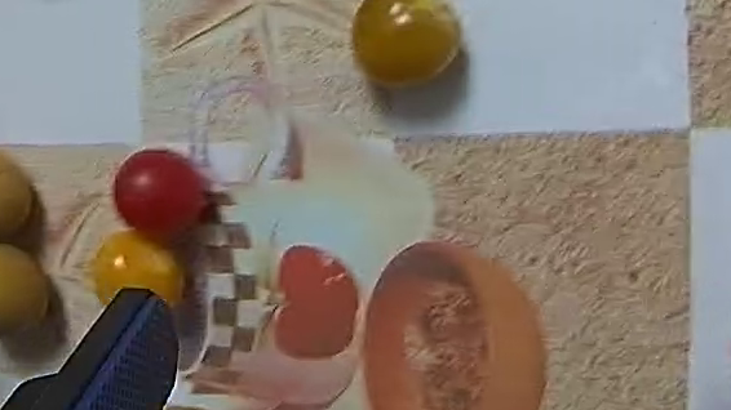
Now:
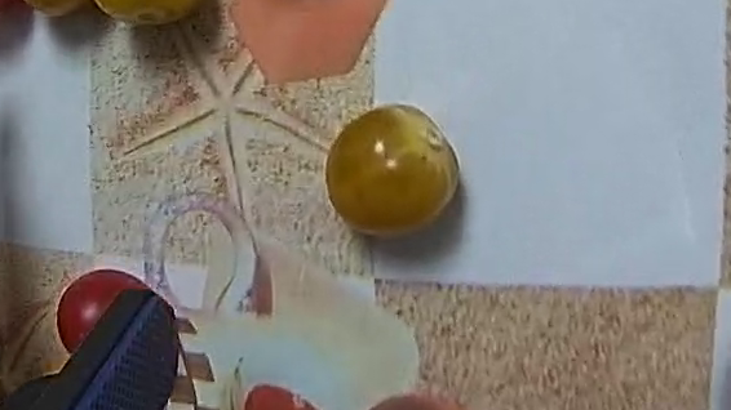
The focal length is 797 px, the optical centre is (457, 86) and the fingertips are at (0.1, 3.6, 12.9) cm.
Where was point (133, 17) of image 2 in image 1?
out of view
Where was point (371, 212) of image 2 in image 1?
[389, 65]
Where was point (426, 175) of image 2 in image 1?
[435, 29]
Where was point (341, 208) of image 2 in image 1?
[364, 67]
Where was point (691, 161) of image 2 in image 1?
[659, 23]
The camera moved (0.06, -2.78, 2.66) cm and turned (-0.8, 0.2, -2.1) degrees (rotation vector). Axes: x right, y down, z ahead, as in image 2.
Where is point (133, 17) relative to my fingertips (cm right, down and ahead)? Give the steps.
In image 1: out of view, so can't triangulate
Depth ~ 14.1 cm
Right of the camera ~ -6.1 cm
Down from the camera ~ -1.3 cm
From the fingertips = (right, down, depth) - fingertips = (-6.1, -1.3, 14.1) - (0.1, 3.6, 12.9) = (-6.2, -4.9, 1.2) cm
Would the fingertips close on that exact spot? no
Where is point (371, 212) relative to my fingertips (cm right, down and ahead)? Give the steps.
In image 1: (389, 65)
Lens distortion: small
Corrected for the turn = (389, 65) rotated by (0.8, -0.2, 2.1) degrees = (387, 51)
Parallax in y = 51 - 212 = -161 px
Pixels from centre = 51 - 86 = -35 px
Depth = (focal length * move down - pixels from centre * move ahead) / parallax = (797 * (-2.78) - (-35) * 2.66) / (-161) = (-2215.66 - (-93.1)) / (-161) = -2122.56 / (-161) = 13.2 cm
Right of the camera = (x - centre x) * depth / focal length = (371 - 457) * 13.2 / 797 = -1.4 cm
Down from the camera = (y - centre y) * depth / focal length = (212 - 86) * 13.2 / 797 = 2.1 cm
From the fingertips = (right, down, depth) - fingertips = (-1.4, 2.1, 13.2) - (0.1, 3.6, 12.9) = (-1.5, -1.5, 0.3) cm
Would the fingertips close on that exact spot? maybe
